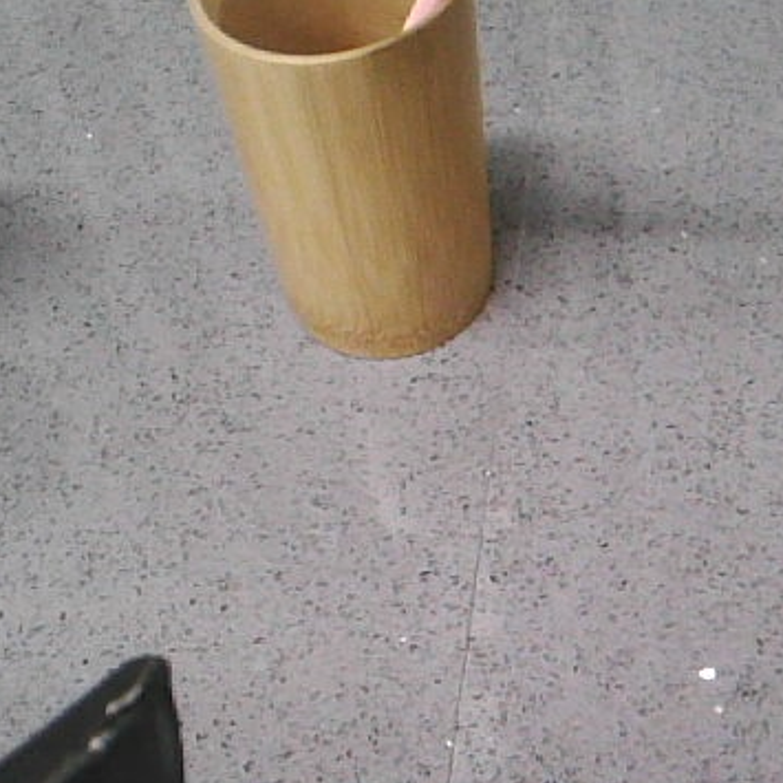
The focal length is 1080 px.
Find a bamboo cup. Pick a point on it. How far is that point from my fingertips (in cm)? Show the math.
Where the fingertips would meet: at (521, 724), depth ~ 11.7 cm
Bamboo cup: at (356, 157), depth ~ 30.8 cm
Forward = object depth - fingertip depth = 30.8 - 11.7 = 19.1 cm
Right of the fingertips ~ -4.6 cm
Down from the fingertips ~ -11.0 cm
Total distance = sqrt(forward**2 + right**2 + down**2) = sqrt(19.1**2 + (-4.6)**2 + (-11.0)**2) = 22.5 cm
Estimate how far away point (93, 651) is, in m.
0.34
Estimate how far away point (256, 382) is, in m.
0.39
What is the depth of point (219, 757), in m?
0.31
